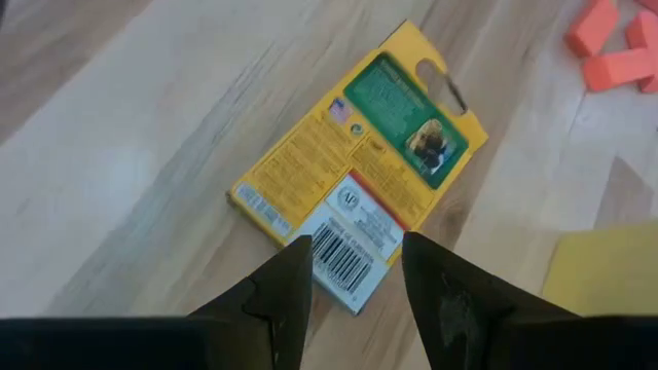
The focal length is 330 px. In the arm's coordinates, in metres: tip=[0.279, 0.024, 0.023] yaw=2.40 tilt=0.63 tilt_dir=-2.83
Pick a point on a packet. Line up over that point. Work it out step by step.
Packet: at (359, 185)
Where the gripper would land: (333, 247)
Gap right in the image ≈ 0.011 m
Gap up in the image ≈ 0.026 m
Image right, in the arm's axes = (cos(yaw), sin(yaw)) = (cos(2.40), sin(2.40)) = (-0.737, 0.675)
Image up, in the arm's axes = (-sin(yaw), cos(yaw)) = (-0.675, -0.737)
Move = gap right · image right + gap up · image up = 0.011 · (-0.737, 0.675) + 0.026 · (-0.675, -0.737) = (-0.026, -0.012) m
Goal = tip + move = (0.279, 0.024) + (-0.026, -0.012) = (0.253, 0.012) m
Distance to move = √((-0.026)² + (-0.012)²) = 0.029 m
Lined up before the move (within 0.02 m)? 0.029 ≥ 0.02, so no
